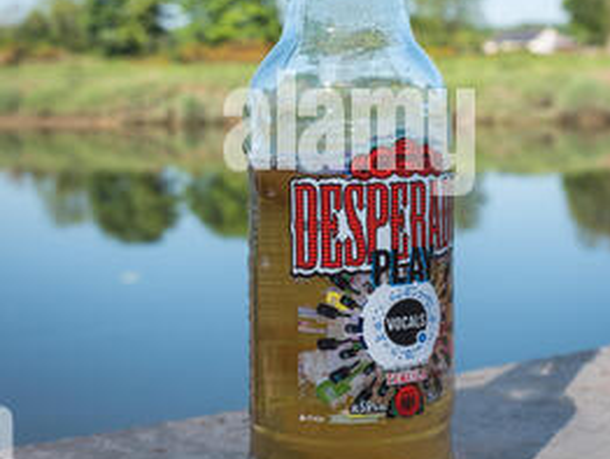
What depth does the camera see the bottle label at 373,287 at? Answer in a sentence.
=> The bottle label at 373,287 lies at roughly 43.2 centimeters from the camera.
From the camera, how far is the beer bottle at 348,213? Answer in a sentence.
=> Looking through the camera, the beer bottle at 348,213 is about 43.3 centimeters away.
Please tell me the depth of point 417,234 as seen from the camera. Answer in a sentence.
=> Point 417,234 appears at a camera distance of 43.8 centimeters.
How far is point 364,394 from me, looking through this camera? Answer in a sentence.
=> In camera coordinates, point 364,394 has a depth of 43.0 centimeters.
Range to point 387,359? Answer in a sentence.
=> The camera depth at point 387,359 is 43.2 centimeters.
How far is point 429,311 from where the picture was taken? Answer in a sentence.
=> Measured from the camera, point 429,311 is 44.0 centimeters away.
